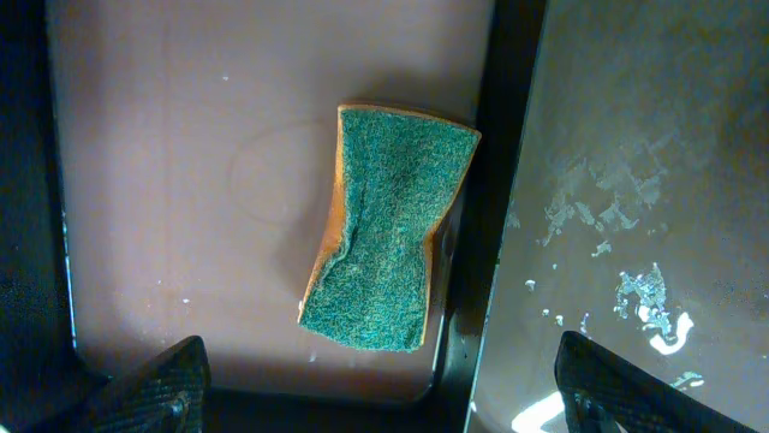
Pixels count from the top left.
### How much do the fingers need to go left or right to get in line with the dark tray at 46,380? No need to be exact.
left: 15 cm

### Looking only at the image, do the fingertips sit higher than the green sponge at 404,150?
no

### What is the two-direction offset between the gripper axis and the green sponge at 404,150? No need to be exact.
right: 1 cm; up: 3 cm

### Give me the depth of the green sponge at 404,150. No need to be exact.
14 cm

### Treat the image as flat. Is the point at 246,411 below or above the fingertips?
below

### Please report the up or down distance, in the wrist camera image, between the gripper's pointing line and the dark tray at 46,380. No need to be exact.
down: 7 cm

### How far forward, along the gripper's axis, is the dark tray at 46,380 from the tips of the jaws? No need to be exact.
5 cm

